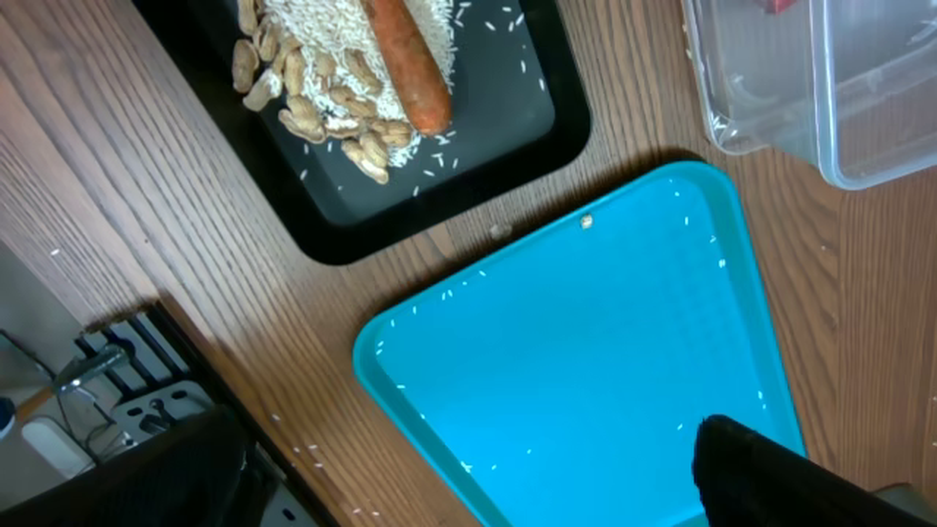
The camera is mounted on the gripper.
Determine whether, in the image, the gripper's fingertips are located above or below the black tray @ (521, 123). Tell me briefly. The gripper's fingertips appear below the black tray @ (521, 123) in the image.
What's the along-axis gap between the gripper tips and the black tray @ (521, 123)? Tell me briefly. 9.4in in the pointing direction.
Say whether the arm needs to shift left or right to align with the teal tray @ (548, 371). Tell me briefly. Right for the teal tray @ (548, 371).
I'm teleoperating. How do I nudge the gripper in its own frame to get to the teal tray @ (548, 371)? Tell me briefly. It's 2.5in to the right, 7.0in down and 9.6in forward.
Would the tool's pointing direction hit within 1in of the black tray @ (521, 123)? No
